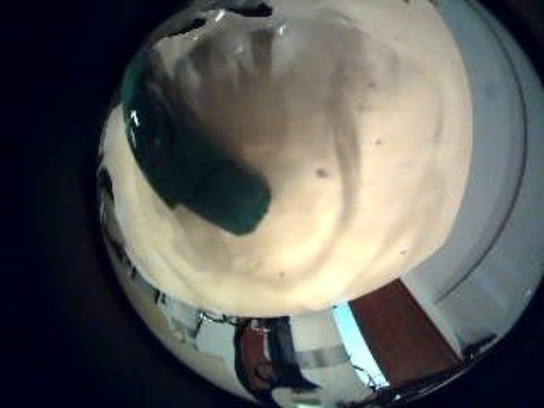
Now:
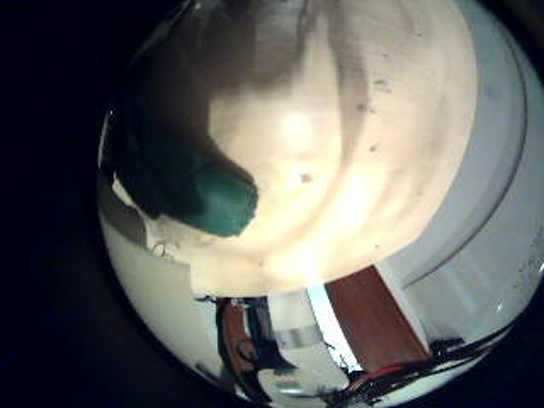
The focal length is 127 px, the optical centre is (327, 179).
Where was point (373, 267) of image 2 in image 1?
[399, 282]
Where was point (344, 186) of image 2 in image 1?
[358, 184]
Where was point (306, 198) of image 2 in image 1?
[321, 199]
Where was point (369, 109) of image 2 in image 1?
[370, 104]
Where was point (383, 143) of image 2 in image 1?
[391, 136]
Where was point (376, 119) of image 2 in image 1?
[379, 113]
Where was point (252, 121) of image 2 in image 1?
[264, 124]
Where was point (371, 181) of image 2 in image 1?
[386, 177]
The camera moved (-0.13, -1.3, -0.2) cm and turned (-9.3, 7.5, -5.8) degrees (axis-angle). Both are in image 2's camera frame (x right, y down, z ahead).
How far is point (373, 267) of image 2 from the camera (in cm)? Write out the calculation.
In image 1: (399, 282)
Lens distortion: too large to triangulate
Depth by eye: about 110.6 cm
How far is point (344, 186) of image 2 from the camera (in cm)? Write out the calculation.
In image 1: (358, 184)
Lens distortion: small
Corrected for the turn = (358, 184) rotated by (9.3, -7.5, 5.8) degrees = (341, 166)
Shift in y = 166 - 186 = -20 px
Pixels from centre = 166 - 179 = -13 px
Depth = (focal length * move down - pixels from centre * move ahead) / shift = (127 * (-1.3) - (-13) * (-0.2)) / (-20) = (-165.1 - 2.6) / (-20) = -167.7 / (-20) = 8.4 cm
